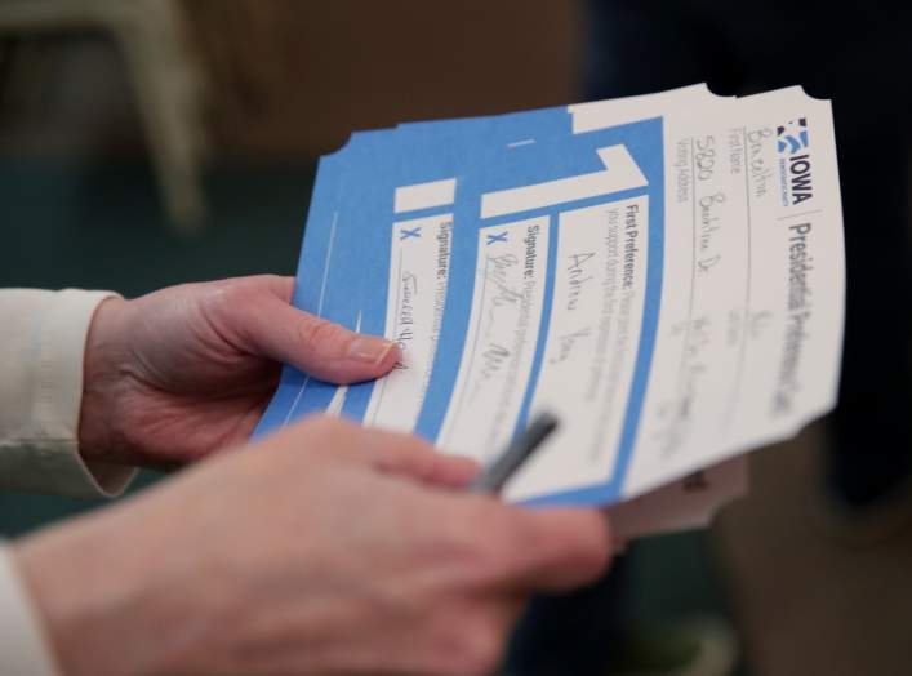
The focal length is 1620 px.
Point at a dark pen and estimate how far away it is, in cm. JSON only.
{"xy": [514, 456], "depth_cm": 60.3}
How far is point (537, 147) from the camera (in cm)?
71.5
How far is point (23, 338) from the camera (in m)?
0.760
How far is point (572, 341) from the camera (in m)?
0.643
